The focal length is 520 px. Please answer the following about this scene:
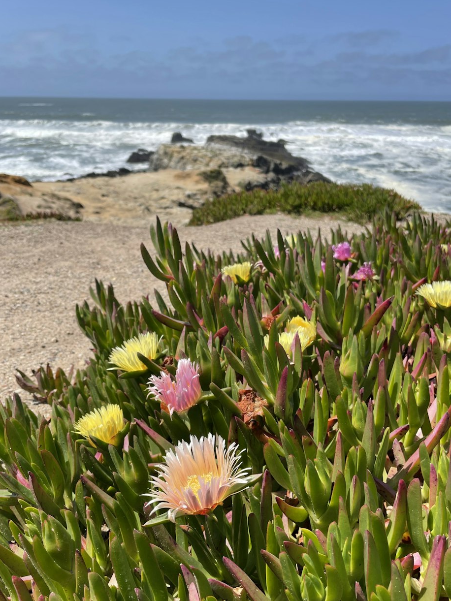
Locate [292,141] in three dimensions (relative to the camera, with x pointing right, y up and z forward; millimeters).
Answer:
(4027, 9554, 30935)

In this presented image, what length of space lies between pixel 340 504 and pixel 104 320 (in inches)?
54.7

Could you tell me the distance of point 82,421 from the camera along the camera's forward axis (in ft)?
3.46

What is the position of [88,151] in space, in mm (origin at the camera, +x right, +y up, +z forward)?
(-6952, 7541, 26263)

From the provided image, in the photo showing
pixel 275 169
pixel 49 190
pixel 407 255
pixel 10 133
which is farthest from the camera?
pixel 10 133

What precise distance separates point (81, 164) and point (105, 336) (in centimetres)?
2241

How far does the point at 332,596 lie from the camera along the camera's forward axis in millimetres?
684

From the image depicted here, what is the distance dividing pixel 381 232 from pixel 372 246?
2.09 feet

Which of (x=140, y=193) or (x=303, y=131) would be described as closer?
(x=140, y=193)

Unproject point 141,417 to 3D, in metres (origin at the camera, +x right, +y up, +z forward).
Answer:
(-0.21, -0.29, 1.29)

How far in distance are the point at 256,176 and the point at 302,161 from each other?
7.60 m

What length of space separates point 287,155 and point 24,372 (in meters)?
20.7

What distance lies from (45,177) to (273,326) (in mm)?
20370

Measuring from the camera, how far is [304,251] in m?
1.92

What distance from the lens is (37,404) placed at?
2468 mm

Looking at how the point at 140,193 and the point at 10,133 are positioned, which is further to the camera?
the point at 10,133

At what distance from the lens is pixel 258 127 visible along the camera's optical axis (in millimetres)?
37839

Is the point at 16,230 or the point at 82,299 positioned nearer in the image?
the point at 82,299

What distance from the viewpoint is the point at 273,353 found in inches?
42.1

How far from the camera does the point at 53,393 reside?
6.99 feet

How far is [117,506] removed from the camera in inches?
33.4

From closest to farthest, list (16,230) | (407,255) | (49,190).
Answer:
(407,255) → (16,230) → (49,190)

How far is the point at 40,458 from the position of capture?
107 cm
